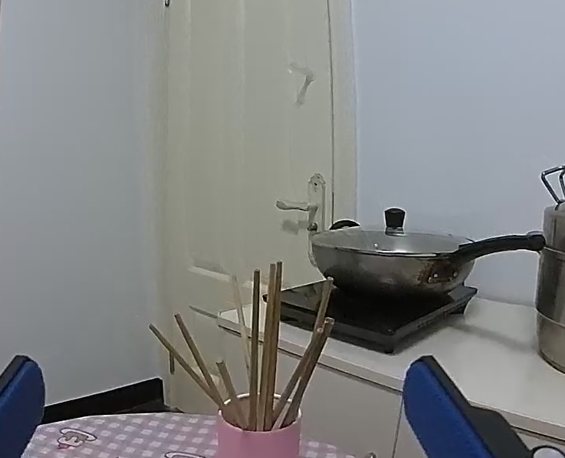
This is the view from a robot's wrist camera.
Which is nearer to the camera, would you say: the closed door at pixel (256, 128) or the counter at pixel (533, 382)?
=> the counter
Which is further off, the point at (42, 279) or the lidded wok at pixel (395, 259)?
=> the point at (42, 279)
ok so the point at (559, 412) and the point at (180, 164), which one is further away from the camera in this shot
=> the point at (180, 164)
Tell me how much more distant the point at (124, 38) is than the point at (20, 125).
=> approx. 25 centimetres
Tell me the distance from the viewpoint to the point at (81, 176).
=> approx. 171 centimetres
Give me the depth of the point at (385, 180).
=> approx. 117 centimetres
